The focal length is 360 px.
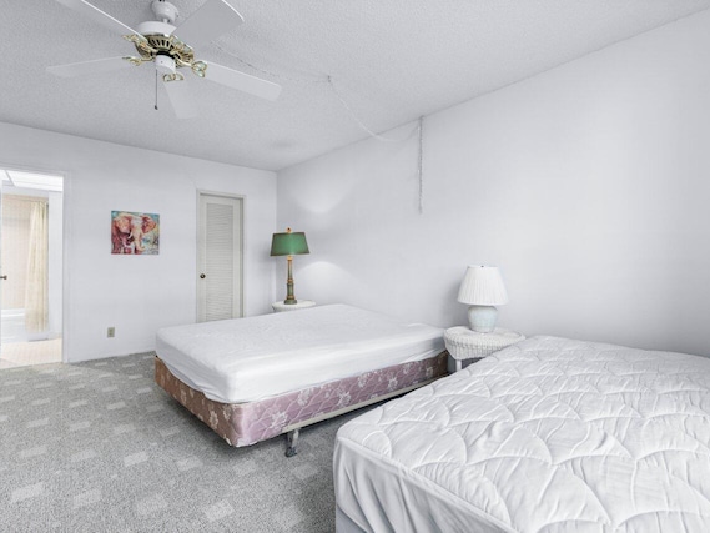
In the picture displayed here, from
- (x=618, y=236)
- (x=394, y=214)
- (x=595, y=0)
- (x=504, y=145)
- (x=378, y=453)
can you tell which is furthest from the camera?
(x=394, y=214)

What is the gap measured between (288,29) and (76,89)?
1922 millimetres

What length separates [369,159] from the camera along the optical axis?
13.0ft

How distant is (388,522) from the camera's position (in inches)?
41.2

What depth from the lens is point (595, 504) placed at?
79 centimetres

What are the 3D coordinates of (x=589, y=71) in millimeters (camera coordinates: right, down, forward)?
(1524, -1267, 2399)

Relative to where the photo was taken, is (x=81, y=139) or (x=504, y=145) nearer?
(x=504, y=145)

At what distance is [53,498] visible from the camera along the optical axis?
1.69 m

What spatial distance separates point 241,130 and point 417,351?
2758 millimetres

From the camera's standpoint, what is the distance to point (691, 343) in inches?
81.1

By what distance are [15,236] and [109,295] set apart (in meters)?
3.15

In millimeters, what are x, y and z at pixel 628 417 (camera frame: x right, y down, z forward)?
(877, 485, 1189)

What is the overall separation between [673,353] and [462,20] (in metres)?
2.09

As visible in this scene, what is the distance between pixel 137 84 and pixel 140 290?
247cm

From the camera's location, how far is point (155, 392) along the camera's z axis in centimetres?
302

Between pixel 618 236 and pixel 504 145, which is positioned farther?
pixel 504 145

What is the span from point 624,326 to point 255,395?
88.4 inches

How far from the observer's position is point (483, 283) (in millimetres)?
2579

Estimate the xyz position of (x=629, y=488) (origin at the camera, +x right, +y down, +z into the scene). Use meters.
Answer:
(0.61, 0.50, 0.83)

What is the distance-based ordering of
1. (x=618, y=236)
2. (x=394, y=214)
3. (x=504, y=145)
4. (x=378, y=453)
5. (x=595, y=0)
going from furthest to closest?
(x=394, y=214)
(x=504, y=145)
(x=618, y=236)
(x=595, y=0)
(x=378, y=453)

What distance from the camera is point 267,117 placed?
11.1 feet

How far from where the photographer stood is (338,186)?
14.3ft

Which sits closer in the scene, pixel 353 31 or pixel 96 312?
pixel 353 31
